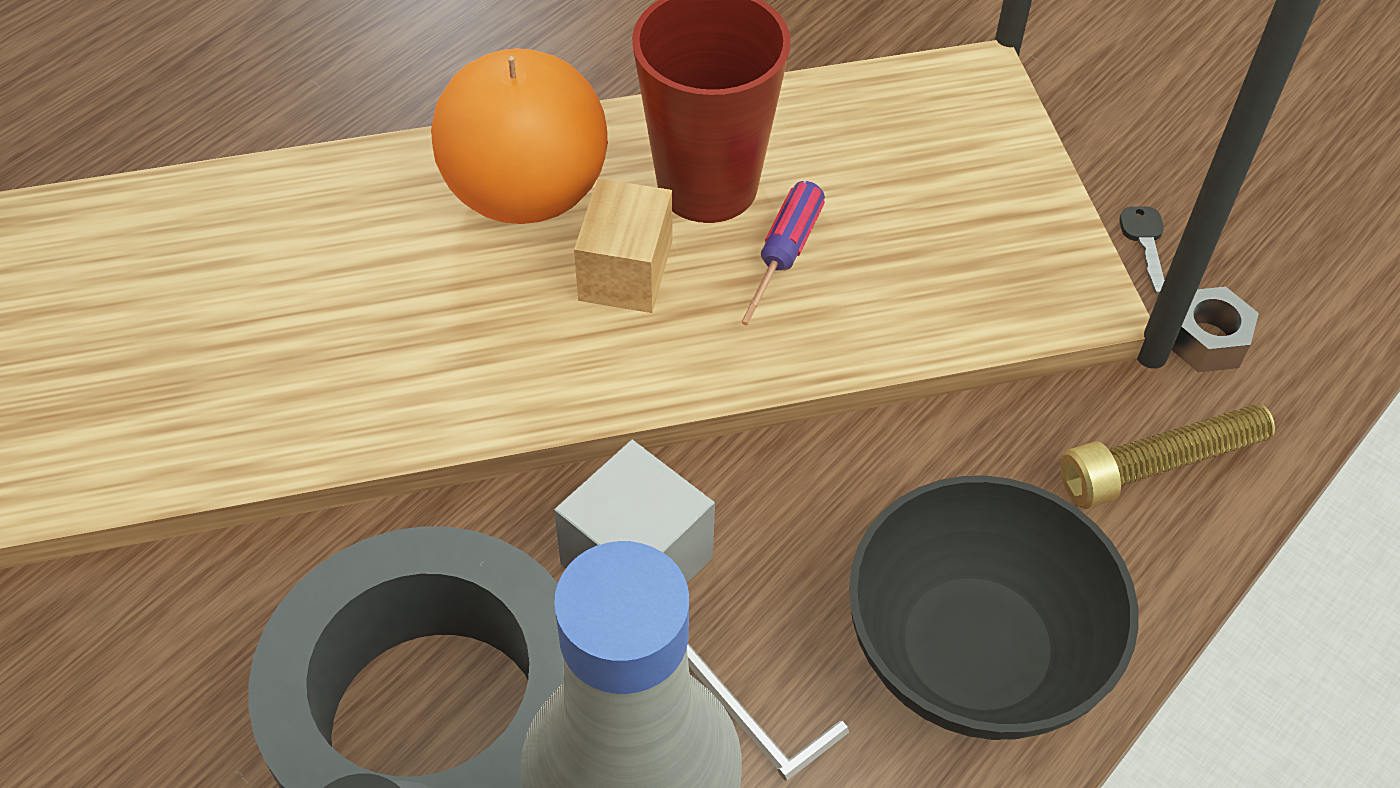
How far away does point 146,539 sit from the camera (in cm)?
61.8

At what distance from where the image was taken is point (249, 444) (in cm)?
63.0

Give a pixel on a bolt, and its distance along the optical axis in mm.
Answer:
[1158, 453], 629 mm

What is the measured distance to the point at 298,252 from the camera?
689mm

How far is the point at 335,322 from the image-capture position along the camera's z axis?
667mm

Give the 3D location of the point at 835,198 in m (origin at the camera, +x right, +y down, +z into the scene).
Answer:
(0.062, -0.089, 0.712)

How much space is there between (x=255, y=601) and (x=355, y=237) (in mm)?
176

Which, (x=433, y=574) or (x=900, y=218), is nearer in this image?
(x=433, y=574)

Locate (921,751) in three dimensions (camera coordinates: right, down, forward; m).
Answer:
(0.081, 0.131, 0.573)

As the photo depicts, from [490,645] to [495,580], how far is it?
0.159 feet

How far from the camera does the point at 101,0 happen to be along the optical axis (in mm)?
804

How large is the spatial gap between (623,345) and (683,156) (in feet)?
0.28

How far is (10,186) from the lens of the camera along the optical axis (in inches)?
28.69

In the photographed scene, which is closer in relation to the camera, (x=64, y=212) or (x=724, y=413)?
(x=724, y=413)

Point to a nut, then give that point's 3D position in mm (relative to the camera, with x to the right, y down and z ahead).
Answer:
(1223, 317), at (229, -33, 683)

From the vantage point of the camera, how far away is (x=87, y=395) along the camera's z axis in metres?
0.64

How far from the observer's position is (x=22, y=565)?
0.61 m

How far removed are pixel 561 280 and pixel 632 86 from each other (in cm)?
14.0

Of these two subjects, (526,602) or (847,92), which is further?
(847,92)
